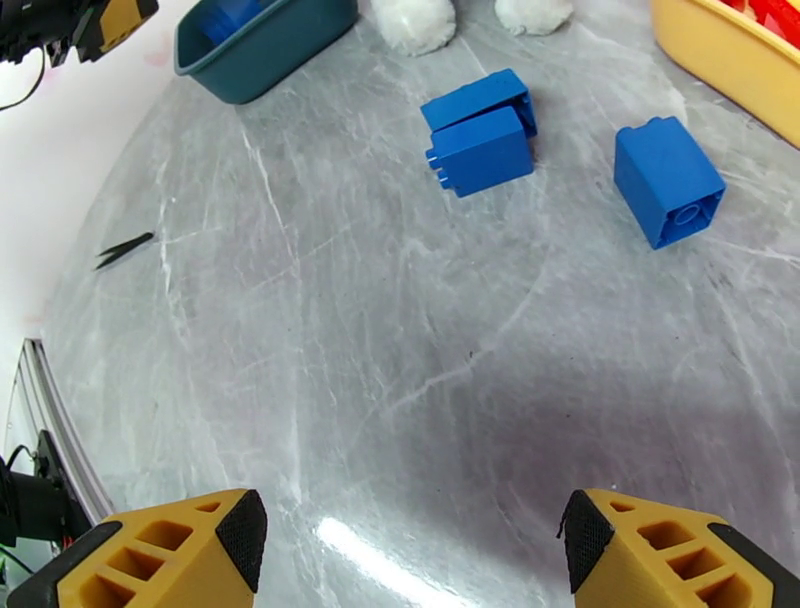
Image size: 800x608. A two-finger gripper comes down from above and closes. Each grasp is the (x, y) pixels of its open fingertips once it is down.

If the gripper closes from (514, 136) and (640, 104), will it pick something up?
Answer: No

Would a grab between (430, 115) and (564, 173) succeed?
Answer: Yes

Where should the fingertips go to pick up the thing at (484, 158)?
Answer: [[441, 220], [540, 90]]

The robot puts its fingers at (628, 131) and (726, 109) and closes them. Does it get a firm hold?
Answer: No

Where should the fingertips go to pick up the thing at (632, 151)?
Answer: [[569, 204], [742, 184]]

